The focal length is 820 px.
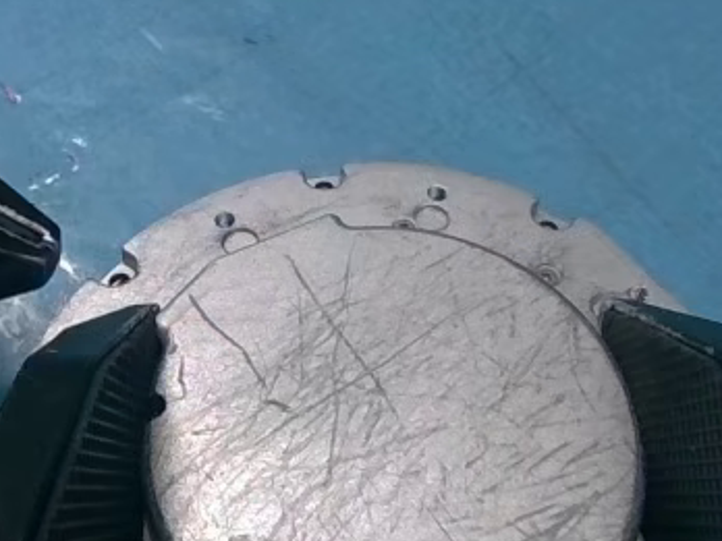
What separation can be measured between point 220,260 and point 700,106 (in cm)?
12.5

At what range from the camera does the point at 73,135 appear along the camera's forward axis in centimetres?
16.6

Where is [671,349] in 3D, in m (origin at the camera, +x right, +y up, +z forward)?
(0.033, -0.008, 0.091)

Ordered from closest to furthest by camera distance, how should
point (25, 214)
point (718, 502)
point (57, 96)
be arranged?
point (718, 502), point (25, 214), point (57, 96)

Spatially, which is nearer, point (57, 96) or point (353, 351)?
point (353, 351)

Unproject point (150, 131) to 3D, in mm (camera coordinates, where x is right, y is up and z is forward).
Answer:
(-44, 29, 168)

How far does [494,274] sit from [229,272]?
1.31 inches

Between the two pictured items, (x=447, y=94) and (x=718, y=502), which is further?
(x=447, y=94)

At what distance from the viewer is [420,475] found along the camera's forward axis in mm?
86

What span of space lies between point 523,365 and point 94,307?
55 millimetres

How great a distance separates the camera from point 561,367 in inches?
3.75

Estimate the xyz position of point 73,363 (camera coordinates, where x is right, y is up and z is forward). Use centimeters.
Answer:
(-2.9, -1.0, 8.2)

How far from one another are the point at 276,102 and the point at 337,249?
7.8 cm

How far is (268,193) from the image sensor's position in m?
0.119

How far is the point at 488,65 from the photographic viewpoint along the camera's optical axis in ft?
0.608

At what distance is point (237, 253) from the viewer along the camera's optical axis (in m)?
0.106

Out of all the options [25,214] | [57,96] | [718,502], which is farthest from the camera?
[57,96]

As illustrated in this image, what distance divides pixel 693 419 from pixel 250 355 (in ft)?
0.156

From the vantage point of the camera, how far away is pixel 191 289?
10.3 cm

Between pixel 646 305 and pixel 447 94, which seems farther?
pixel 447 94

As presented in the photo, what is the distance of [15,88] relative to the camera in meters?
0.171

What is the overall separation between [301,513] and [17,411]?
3.0 cm

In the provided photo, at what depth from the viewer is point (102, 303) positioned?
0.349ft
